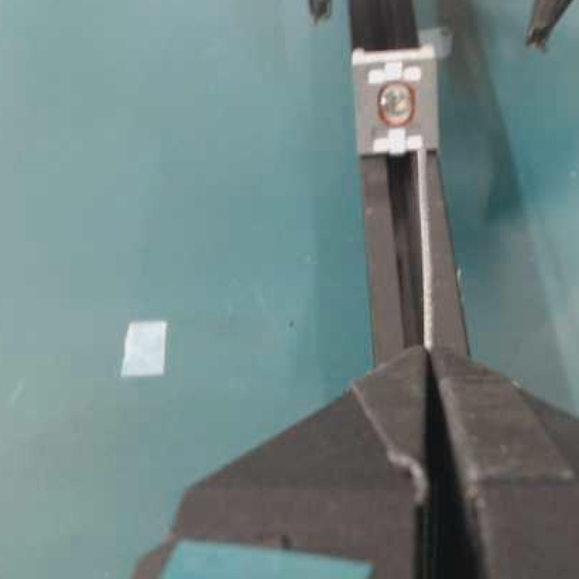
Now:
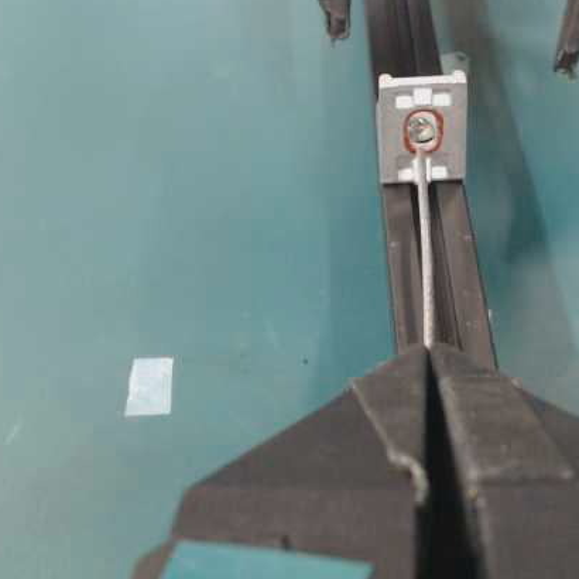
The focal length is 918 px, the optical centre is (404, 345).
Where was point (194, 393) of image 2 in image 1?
[186, 356]
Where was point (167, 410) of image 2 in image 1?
[161, 371]
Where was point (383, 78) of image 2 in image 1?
[356, 53]
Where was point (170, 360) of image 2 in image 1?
[164, 324]
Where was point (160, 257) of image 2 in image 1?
[153, 228]
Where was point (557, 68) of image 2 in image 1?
[529, 42]
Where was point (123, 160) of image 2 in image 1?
[117, 134]
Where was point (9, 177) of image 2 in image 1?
[7, 153]
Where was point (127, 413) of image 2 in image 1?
[124, 373]
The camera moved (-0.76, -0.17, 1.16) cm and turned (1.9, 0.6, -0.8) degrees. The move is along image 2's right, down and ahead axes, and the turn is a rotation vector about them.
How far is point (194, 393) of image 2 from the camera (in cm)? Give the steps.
In image 1: (186, 356)
Lens distortion: small
With the camera's turn undone = (186, 356) rotated by (-1.9, -0.6, 0.8) degrees = (175, 383)
Disparity in x = 175 - 194 = -19 px
Pixels from centre = 175 - 404 = -229 px
Depth = (focal length * move right - pixels from centre * move ahead) / disparity = (918 * (-0.76) - (-229) * 1.16) / (-19) = (-697.68 - (-265.64)) / (-19) = -432.04 / (-19) = 22.7 cm
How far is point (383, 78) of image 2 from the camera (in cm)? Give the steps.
In image 1: (356, 53)
Lens distortion: small
With the camera's turn undone = (356, 53) rotated by (-1.9, -0.6, 0.8) degrees = (351, 85)
Disparity in x = 351 - 383 = -32 px
Pixels from centre = 351 - 404 = -53 px
Depth = (focal length * move right - pixels from centre * move ahead) / disparity = (918 * (-0.76) - (-53) * 1.16) / (-32) = (-697.68 - (-61.48)) / (-32) = -636.2 / (-32) = 19.9 cm
